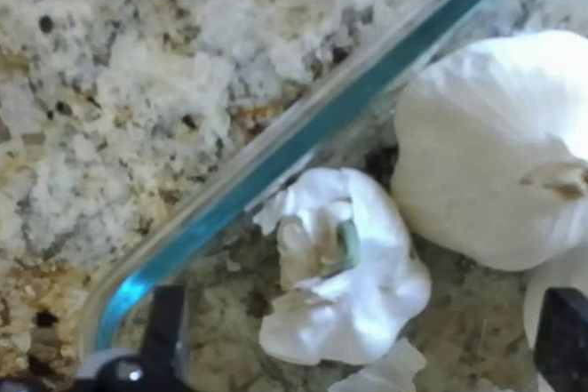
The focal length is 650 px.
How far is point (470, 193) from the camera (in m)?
0.157
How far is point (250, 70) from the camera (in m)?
0.186
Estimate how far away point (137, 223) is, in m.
0.201
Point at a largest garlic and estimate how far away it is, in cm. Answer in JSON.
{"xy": [526, 160], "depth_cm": 14.7}
